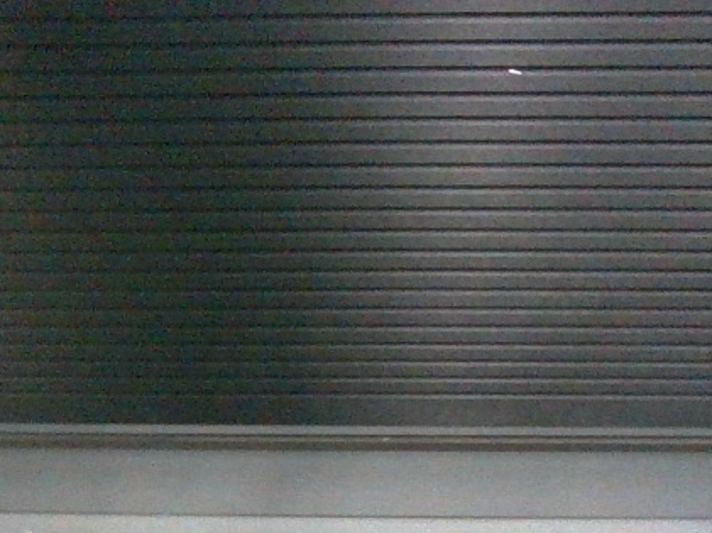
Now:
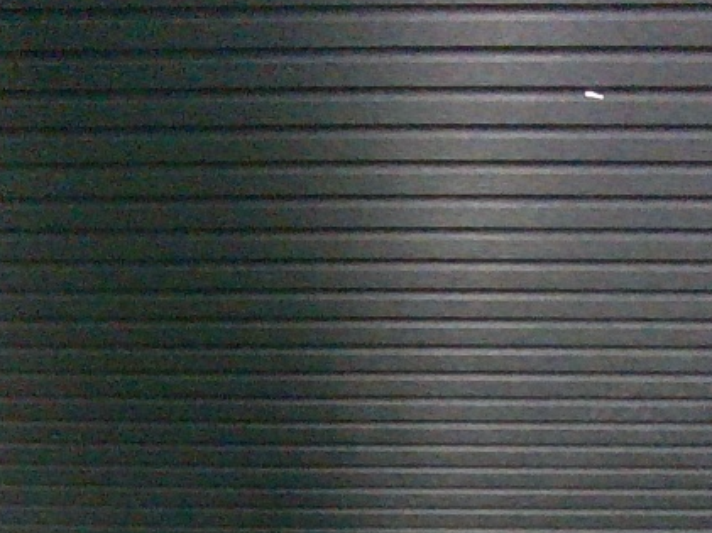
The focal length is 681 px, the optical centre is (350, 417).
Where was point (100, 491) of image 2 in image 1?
[168, 372]
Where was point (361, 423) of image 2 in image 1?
[359, 316]
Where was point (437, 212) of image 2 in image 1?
[410, 157]
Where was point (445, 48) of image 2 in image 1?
[413, 44]
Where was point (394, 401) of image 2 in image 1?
[383, 298]
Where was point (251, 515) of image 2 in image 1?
[278, 390]
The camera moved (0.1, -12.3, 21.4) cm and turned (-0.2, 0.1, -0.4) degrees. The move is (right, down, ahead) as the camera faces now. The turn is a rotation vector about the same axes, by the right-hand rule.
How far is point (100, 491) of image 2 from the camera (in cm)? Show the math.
Same point in image 1: (168, 372)
Lens distortion: small
Without the rotation = (168, 372) rotated by (0.2, -0.1, 0.4) degrees = (167, 368)
Disparity in y = 368 − 491 = -123 px
Pixels from centre = 368 − 417 = -49 px
Depth = (focal length × move down − pixels from centre × move ahead) / disparity = (681 × (-12.3) − (-49) × 21.4) / (-123) = (-8376.3 − (-1048.6)) / (-123) = -7327.7 / (-123) = 59.6 cm
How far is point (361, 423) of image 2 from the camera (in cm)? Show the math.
Same point in image 1: (359, 316)
Lens distortion: small
Without the rotation = (359, 316) rotated by (0.2, -0.1, 0.4) degrees = (359, 314)
Disparity in y = 314 − 423 = -109 px
Pixels from centre = 314 − 417 = -103 px
Depth = (focal length × move down − pixels from centre × move ahead) / disparity = (681 × (-12.3) − (-103) × 21.4) / (-109) = (-8376.3 − (-2204.2)) / (-109) = -6172.1 / (-109) = 56.6 cm
